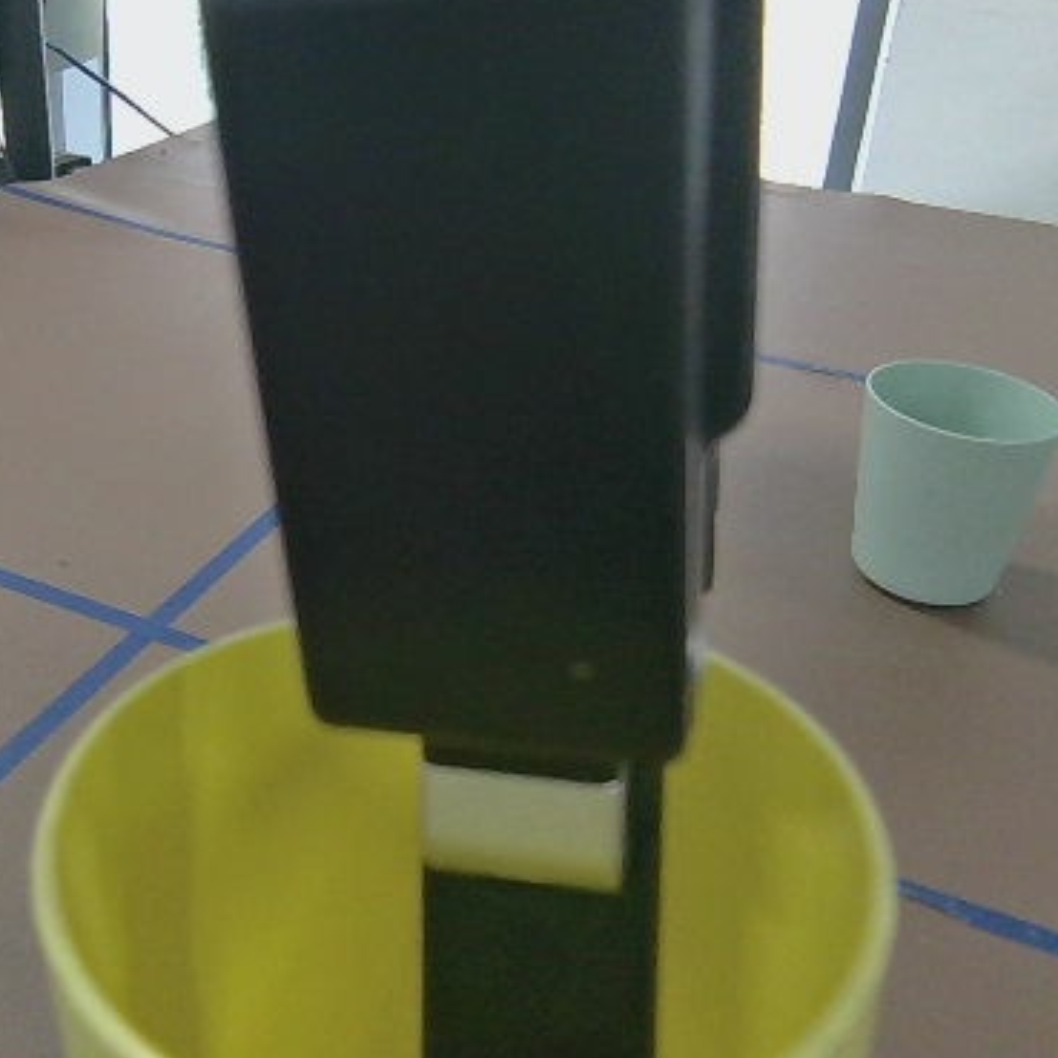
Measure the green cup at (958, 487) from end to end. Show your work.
Actual size ≈ 10.1 cm
Edges: (946, 602), (971, 366)
Size in the image = √((971 - 946)² + (602 - 366)²) = 237 px
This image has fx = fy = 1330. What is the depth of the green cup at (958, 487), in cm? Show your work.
Depth = focal length · actual size / size in the image = 1330 · 10.1 / 237 = 56.7 cm
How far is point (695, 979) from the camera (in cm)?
14.4
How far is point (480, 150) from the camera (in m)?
0.074
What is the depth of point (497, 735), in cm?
9.3
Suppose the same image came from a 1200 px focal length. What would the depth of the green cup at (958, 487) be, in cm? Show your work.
Depth = focal length · actual size / size in the image = 1200 · 10.1 / 237 = 51.1 cm
